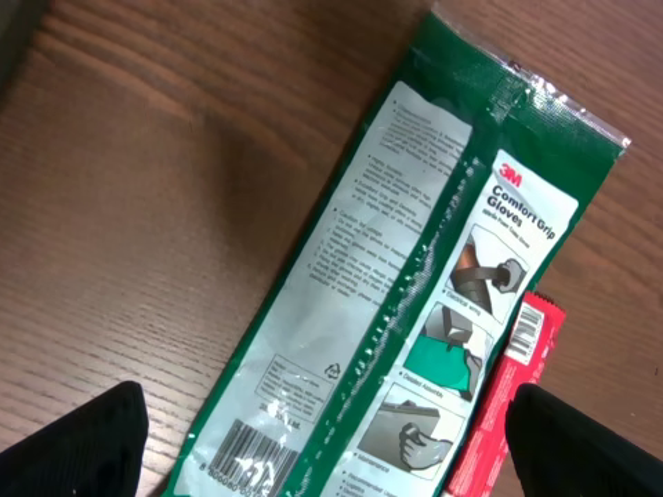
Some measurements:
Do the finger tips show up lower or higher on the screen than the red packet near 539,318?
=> Lower.
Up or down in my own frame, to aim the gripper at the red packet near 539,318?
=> Down.
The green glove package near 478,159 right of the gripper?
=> Yes.
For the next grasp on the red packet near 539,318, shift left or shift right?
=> Right.
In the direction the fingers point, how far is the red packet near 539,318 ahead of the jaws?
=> 14.5 centimetres.
